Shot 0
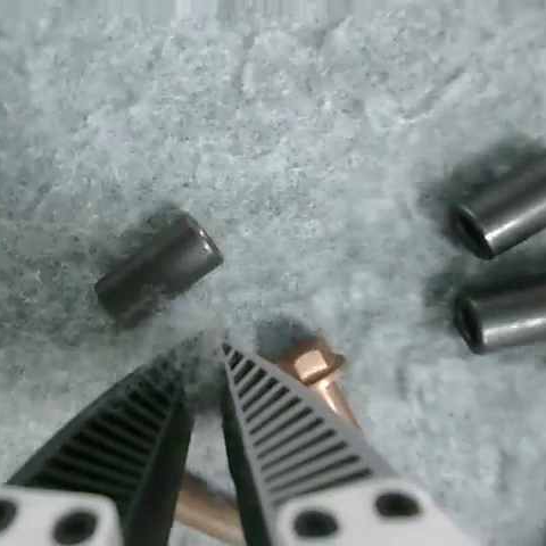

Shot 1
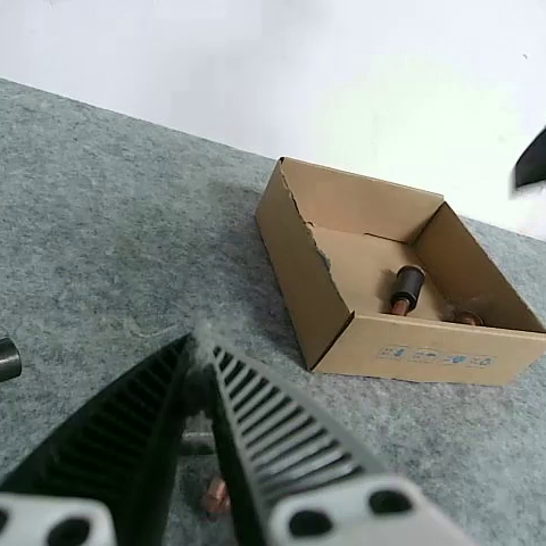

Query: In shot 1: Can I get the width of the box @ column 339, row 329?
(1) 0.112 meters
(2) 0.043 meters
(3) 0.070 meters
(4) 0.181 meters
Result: (4)
